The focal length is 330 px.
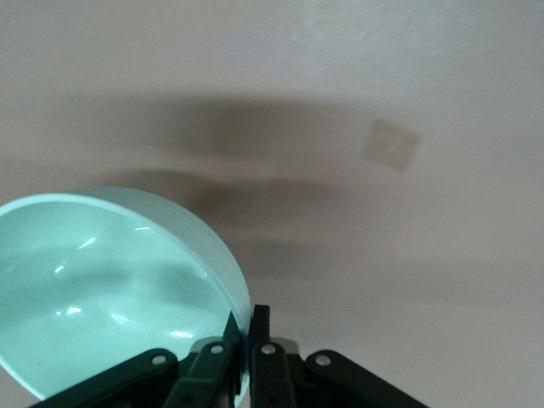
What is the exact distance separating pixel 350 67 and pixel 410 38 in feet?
0.106

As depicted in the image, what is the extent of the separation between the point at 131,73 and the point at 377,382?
0.191 metres

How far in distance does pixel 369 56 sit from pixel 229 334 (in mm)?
153

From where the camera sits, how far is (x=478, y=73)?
0.172 metres

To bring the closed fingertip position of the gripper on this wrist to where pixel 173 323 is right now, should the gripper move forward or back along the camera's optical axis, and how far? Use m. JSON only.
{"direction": "forward", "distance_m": 0.036}

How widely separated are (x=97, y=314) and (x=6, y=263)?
0.183 ft

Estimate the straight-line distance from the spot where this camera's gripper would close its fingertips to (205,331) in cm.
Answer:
4.9

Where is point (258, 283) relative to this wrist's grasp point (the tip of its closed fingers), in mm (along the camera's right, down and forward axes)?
(0, -5, 68)

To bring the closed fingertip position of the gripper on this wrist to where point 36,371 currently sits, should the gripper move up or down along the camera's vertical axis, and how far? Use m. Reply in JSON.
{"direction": "down", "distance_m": 0.025}

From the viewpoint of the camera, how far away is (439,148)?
0.188 m

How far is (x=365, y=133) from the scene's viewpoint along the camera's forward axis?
18.8 cm

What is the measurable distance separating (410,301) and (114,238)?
7.70 inches

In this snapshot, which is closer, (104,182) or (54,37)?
(54,37)

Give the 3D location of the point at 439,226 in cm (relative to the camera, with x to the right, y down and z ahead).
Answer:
(10.4, 1.3, 20.5)

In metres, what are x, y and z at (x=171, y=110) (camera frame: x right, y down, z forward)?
(-0.060, -0.056, 0.191)

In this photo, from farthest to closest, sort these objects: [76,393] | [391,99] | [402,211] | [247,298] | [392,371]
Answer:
[392,371], [402,211], [391,99], [247,298], [76,393]

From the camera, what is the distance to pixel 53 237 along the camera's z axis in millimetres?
165

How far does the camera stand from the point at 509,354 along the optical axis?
23.8 centimetres

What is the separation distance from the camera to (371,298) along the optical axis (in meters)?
0.229

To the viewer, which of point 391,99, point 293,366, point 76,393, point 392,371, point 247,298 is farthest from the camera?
point 392,371

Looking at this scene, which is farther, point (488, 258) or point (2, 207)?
point (488, 258)

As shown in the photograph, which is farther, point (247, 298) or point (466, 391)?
point (466, 391)

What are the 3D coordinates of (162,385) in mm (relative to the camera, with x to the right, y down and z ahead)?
(-36, 58, 105)

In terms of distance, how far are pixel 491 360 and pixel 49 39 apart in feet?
1.177

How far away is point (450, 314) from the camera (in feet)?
0.751

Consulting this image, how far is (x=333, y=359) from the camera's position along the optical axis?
0.110 meters

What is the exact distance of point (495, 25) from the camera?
0.536ft
